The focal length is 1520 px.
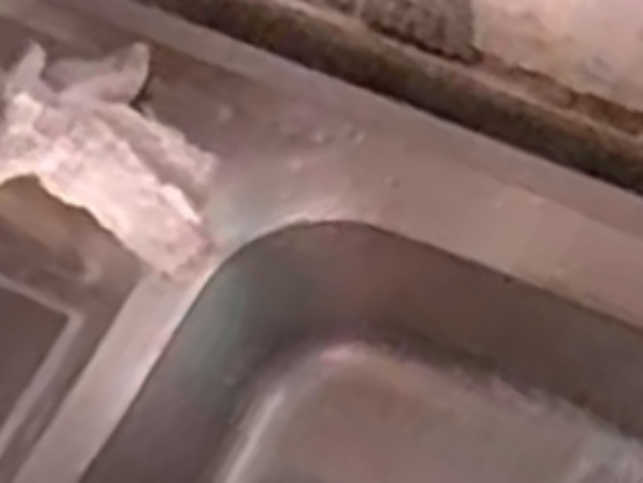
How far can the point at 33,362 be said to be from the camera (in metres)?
0.719

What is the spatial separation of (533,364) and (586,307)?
0.094 m

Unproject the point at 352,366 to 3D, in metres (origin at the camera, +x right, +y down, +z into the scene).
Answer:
(0.017, 0.068, 0.834)

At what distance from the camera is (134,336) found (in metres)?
0.732

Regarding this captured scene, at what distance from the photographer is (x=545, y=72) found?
715 millimetres

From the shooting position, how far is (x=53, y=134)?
0.716 m

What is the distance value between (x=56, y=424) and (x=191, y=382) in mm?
124

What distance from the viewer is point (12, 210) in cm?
75.9

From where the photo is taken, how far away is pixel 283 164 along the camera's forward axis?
74.9cm

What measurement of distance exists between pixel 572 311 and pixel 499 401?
0.385ft

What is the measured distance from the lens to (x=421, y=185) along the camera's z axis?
724 mm

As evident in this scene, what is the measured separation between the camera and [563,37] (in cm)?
68.0

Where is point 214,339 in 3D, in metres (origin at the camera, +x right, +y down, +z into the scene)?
(-0.056, 0.052, 0.822)

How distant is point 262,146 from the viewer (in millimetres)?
755

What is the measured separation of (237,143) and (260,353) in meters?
0.130

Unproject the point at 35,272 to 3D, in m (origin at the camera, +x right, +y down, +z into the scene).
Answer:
(-0.135, 0.015, 0.743)
